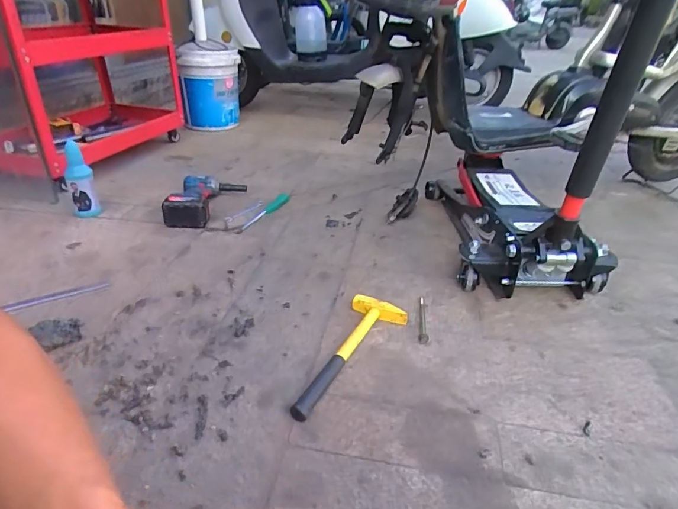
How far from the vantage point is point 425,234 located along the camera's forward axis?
113.8 cm

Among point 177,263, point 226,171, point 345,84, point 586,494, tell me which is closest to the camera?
point 586,494

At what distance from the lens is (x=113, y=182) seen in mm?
1396

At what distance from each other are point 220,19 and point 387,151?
153.9 centimetres

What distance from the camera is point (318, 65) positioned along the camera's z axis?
6.028ft

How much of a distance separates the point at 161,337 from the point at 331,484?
41.4 centimetres

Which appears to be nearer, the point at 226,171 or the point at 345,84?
the point at 226,171

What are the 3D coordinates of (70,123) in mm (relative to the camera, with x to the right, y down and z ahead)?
(-936, -457, 1506)

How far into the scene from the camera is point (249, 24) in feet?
6.78

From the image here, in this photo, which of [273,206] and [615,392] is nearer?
[615,392]

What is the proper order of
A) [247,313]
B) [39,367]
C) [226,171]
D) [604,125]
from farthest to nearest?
[226,171], [247,313], [604,125], [39,367]

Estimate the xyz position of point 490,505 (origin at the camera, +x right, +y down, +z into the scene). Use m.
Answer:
(0.192, 0.317, 0.547)

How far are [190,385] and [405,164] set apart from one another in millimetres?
1091

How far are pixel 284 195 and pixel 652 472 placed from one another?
1.06 meters

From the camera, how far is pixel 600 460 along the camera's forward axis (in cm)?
59.4

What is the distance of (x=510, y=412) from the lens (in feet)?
2.19

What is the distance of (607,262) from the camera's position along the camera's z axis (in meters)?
0.86

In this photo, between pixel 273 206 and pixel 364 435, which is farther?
pixel 273 206

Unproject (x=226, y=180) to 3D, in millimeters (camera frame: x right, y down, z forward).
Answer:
(-370, -244, 1418)

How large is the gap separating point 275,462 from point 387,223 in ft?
2.46

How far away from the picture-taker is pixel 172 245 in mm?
1093

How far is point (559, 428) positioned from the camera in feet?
2.10

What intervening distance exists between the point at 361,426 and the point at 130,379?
0.38 m
